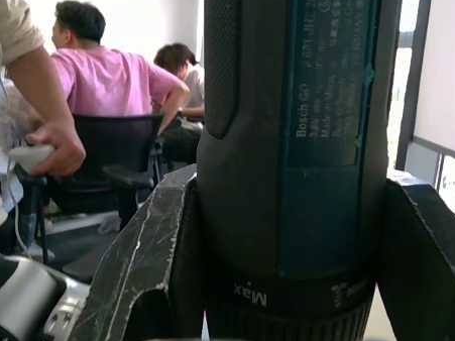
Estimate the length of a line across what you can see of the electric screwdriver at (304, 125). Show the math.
Physical span ~ 3.2 cm
Opposite edges: (206, 117), (386, 133)
Apparent span = sqrt((386 - 206)**2 + (133 - 117)**2) = 181 px
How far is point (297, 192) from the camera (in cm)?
6.7
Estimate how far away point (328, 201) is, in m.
0.069
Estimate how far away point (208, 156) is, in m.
0.073
